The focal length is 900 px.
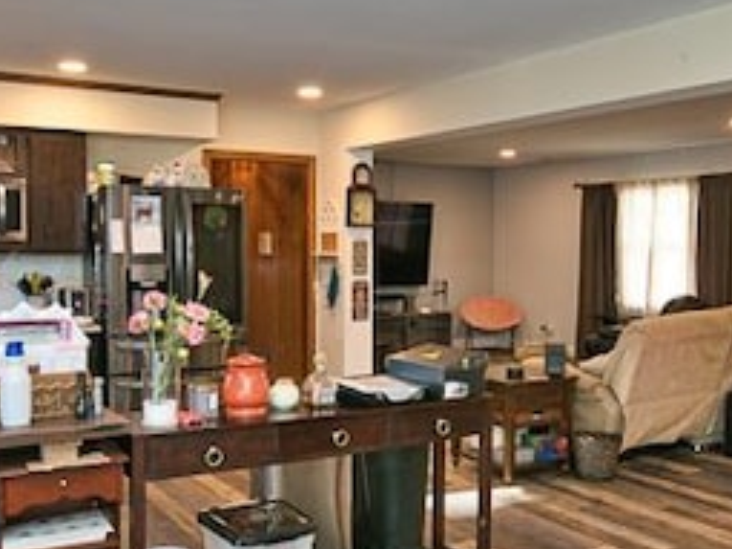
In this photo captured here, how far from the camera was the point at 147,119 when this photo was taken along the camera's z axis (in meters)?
6.34

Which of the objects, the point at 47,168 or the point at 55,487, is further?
the point at 47,168

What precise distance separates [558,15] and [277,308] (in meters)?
3.62

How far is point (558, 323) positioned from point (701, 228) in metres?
2.26

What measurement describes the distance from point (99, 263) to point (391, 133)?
2.22 m

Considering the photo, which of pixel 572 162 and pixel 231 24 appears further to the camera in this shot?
pixel 572 162

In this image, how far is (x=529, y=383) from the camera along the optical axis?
5230mm

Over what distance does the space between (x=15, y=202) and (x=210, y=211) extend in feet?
4.14

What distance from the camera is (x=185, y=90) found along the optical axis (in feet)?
20.8

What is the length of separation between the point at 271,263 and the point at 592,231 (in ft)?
14.0

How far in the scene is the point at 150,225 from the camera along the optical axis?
19.2 feet

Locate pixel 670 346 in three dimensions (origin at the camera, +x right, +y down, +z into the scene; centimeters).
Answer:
(187, 44, 544)

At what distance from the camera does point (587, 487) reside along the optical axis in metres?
5.13

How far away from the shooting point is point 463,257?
36.5ft

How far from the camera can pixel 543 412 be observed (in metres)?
5.29

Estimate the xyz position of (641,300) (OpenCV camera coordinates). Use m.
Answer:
(2.95, 0.27, 9.49)

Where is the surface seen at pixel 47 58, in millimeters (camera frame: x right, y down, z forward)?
(-1886, -1282, 5383)

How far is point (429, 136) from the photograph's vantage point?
625cm

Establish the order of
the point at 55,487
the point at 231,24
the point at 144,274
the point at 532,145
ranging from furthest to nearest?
the point at 532,145, the point at 144,274, the point at 231,24, the point at 55,487

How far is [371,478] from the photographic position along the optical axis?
397 cm

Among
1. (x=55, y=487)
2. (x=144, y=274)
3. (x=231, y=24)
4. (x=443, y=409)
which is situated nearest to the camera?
(x=55, y=487)

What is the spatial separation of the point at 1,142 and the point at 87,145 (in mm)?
578

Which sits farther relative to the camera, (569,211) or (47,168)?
(569,211)
